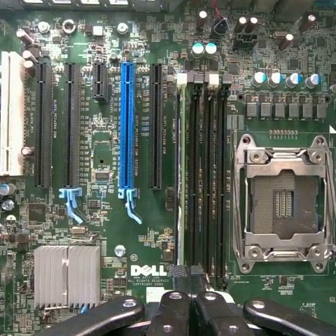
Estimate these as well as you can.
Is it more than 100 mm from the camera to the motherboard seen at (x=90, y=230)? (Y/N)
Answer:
Y
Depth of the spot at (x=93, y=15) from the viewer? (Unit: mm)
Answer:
210 mm
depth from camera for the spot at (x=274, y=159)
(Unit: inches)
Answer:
7.9 in
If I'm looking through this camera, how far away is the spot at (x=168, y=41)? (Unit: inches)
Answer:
8.3 in
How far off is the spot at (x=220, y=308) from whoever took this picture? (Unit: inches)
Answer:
3.5 in
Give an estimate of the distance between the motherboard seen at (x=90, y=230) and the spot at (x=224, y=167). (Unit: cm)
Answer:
11.1 cm
